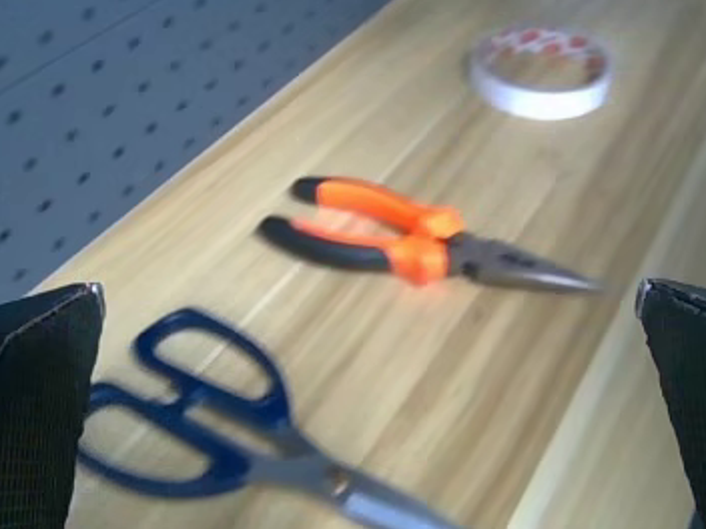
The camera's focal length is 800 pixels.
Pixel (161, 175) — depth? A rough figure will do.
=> about 42 cm
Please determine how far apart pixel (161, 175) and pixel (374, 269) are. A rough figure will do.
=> about 13 cm
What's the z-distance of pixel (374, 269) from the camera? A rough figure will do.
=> about 37 cm
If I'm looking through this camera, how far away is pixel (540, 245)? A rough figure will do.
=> about 39 cm
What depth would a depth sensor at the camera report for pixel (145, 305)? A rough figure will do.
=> about 36 cm
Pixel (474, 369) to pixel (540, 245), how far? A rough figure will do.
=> about 9 cm
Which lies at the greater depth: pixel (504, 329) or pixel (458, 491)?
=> pixel (504, 329)
